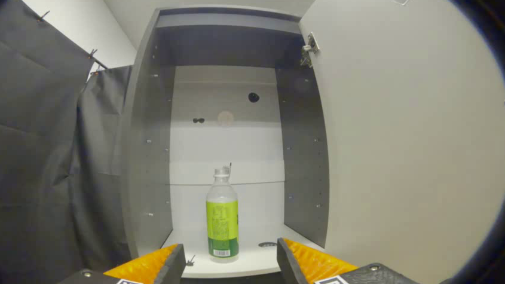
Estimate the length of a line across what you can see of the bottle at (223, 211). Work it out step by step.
Real size ≈ 6.3 cm
Edge pixels: (205, 212), (238, 211)
Apparent size = √((238 - 205)² + (212 - 211)²) = 33 px
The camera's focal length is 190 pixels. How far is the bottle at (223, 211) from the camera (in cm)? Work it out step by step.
Depth = focal length · real size / apparent size = 190 · 6.3 / 33 = 36.3 cm
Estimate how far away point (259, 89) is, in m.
0.66
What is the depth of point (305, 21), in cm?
35.6
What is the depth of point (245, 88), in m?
0.65
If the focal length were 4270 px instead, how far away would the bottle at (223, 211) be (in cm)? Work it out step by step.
Depth = focal length · real size / apparent size = 4270 · 6.3 / 33 = 815.2 cm
